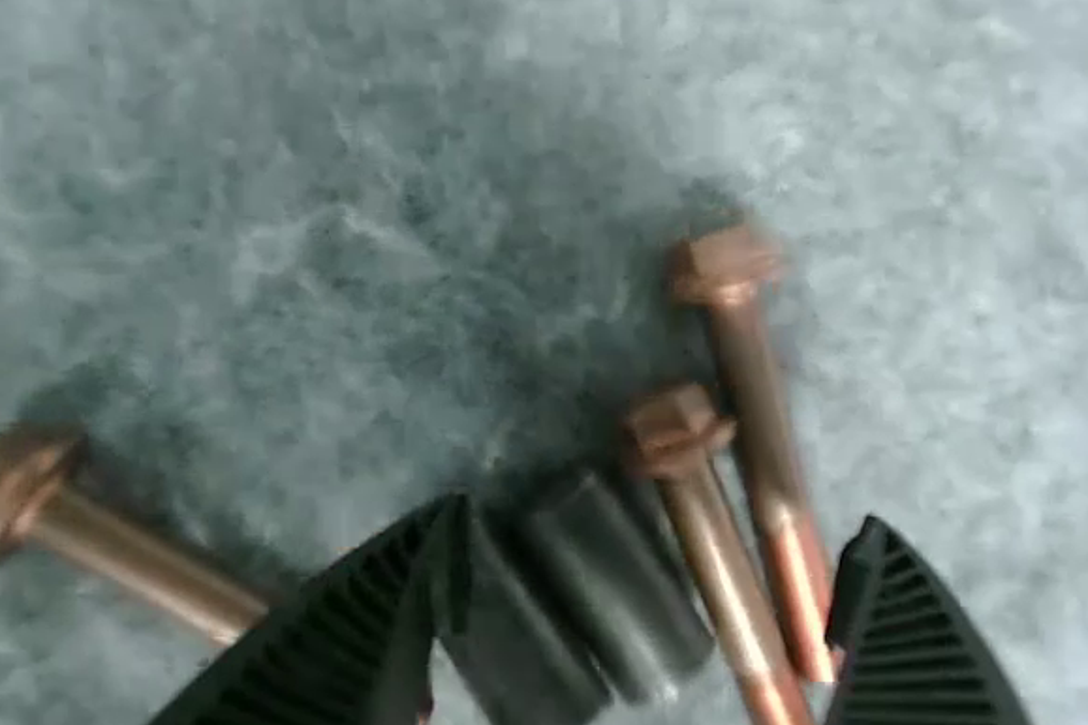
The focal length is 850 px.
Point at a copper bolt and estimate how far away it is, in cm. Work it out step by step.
Pixel: (720, 271)
Edges: (719, 232), (786, 643)
Apparent span = √((786 − 719)² + (643 − 232)²) = 416 px
True span ≈ 6.6 cm
Depth = focal length × true span / apparent span = 850 × 6.6 / 416 = 13.5 cm
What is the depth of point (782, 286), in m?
0.14
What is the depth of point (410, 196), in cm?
13.1
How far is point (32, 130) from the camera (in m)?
0.12
